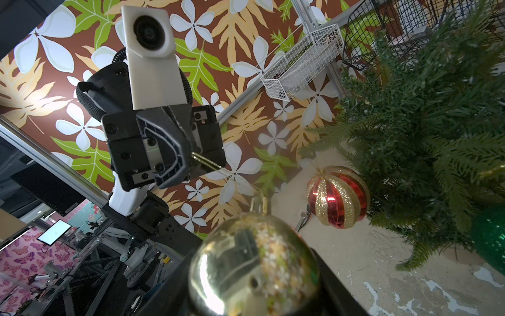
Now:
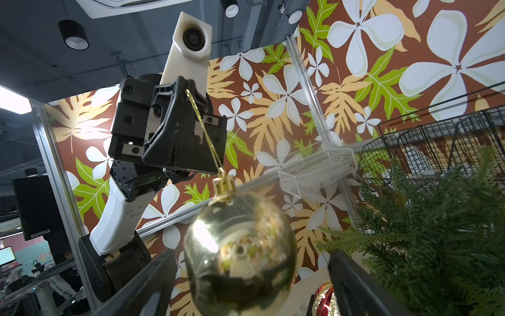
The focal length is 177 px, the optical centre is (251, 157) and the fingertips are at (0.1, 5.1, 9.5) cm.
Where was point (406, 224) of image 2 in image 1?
[387, 102]
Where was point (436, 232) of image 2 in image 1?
[415, 102]
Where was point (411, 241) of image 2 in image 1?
[389, 119]
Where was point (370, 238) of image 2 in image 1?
[353, 125]
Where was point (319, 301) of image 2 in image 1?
[309, 191]
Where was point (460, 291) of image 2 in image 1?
[429, 148]
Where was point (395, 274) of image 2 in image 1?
[372, 153]
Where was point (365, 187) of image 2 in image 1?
[348, 72]
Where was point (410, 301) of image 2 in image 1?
[385, 169]
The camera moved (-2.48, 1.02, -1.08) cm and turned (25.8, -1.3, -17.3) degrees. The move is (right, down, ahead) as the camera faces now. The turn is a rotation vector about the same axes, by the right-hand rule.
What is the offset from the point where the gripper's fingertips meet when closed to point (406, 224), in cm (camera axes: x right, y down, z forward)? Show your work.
Match in image 1: (387, 102)
Lens distortion: small
With the camera's turn undone = (387, 102) rotated by (-25.8, 1.3, 17.3) degrees = (394, 227)
Shift in x = 394 − 406 = -12 px
Pixels from centre = 394 − 251 = 143 px
Depth = (focal length × move right − pixels from centre × move ahead) / shift = (177 × (-2.48) − 143 × (-1.08)) / (-12) = (-438.96 − (-154.44)) / (-12) = -284.52 / (-12) = 23.7 cm
Right of the camera ≈ 20.8 cm
Down from the camera ≈ 8.5 cm
From the fingertips = (right, down, depth) − fingertips = (20.8, 8.5, 23.7) − (0.1, 5.1, 9.5) = (20.7, 3.4, 14.2) cm
Between the fingers? no
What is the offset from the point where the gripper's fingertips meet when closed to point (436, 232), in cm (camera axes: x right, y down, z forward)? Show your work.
Match in image 1: (415, 102)
Lens distortion: small
With the camera's turn undone = (415, 102) rotated by (-25.8, 1.3, 17.3) degrees = (424, 236)
Shift in x = 424 − 436 = -12 px
Pixels from centre = 424 − 251 = 173 px
Depth = (focal length × move right − pixels from centre × move ahead) / shift = (177 × (-2.48) − 173 × (-1.08)) / (-12) = (-438.96 − (-186.84)) / (-12) = -252.12 / (-12) = 21.0 cm
Right of the camera ≈ 22.0 cm
Down from the camera ≈ 8.3 cm
From the fingertips = (right, down, depth) − fingertips = (22.0, 8.3, 21.0) − (0.1, 5.1, 9.5) = (21.9, 3.2, 11.5) cm
Between the fingers? no
